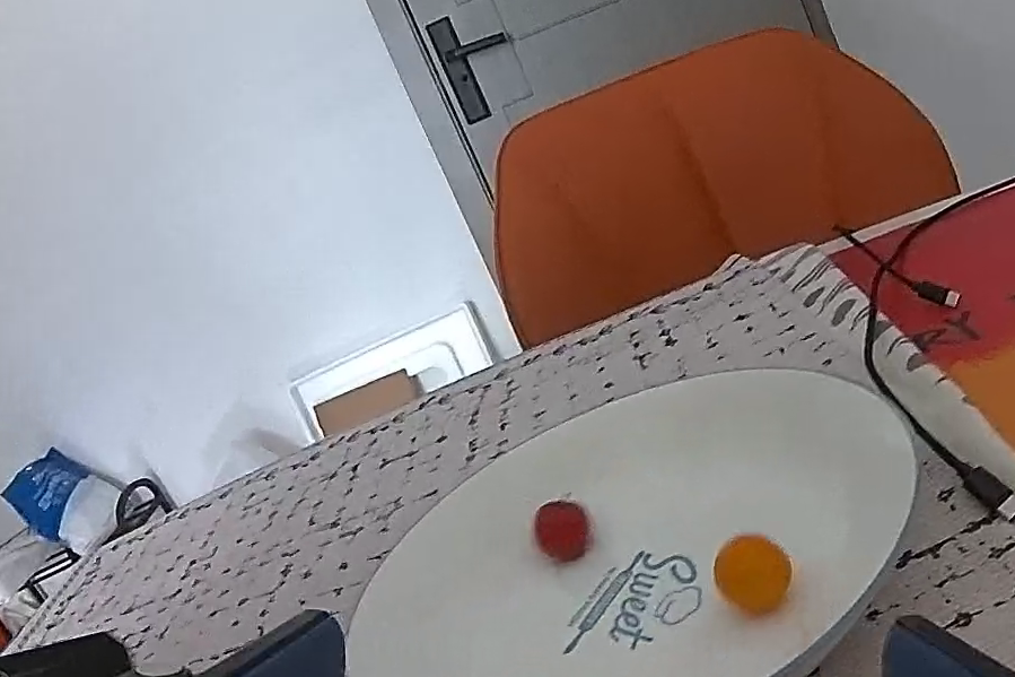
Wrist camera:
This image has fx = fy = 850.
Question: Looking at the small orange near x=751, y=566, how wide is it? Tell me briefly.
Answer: 2.6 centimetres or so.

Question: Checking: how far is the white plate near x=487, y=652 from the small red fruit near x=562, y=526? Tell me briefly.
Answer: About 6.1 centimetres.

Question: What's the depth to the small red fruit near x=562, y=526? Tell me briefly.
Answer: The depth is 33.4 centimetres.

